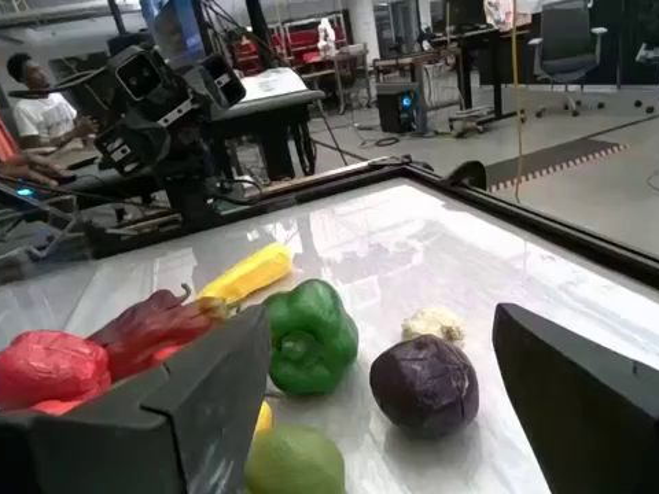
Q1. From the wrist camera's view, if the gripper slides left, is it moving toward or away from the yellow pepper at [267, 266]?
Options: toward | away from
A1. toward

Q2. If the camera fired its flash, would the yellow pepper at [267, 266] catch more of that light than the lime at [297, 460]?
Options: no | yes
A2. no

